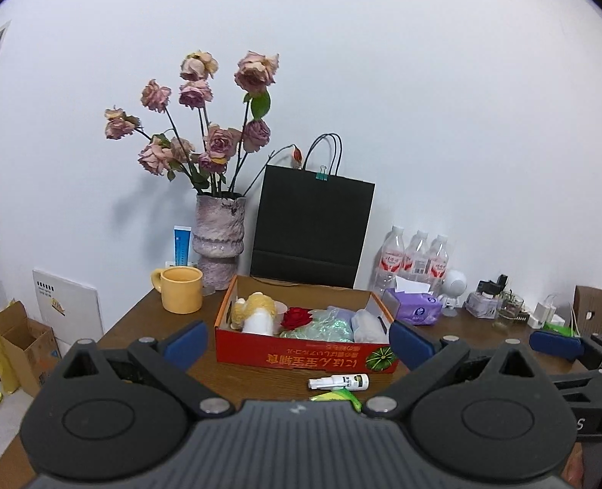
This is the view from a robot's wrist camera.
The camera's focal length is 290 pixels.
depth from camera for the spot at pixel x=384, y=115
[mm]

696 millimeters

Estimate the distance from the camera to the spot at pixel x=349, y=277. [mm]

679 millimeters

Compute the depth of the spot at pixel x=363, y=378 in camera coordinates. [mm]

417 millimeters

What distance separates the spot at pixel x=109, y=213 from the camera? [mm]

768 millimeters

between the spot at pixel x=330, y=12 and the spot at pixel x=497, y=181 which is further from camera

The spot at pixel x=497, y=181

Tell me the distance from the viewpoint to the spot at pixel x=205, y=399. [mm]

60 millimeters

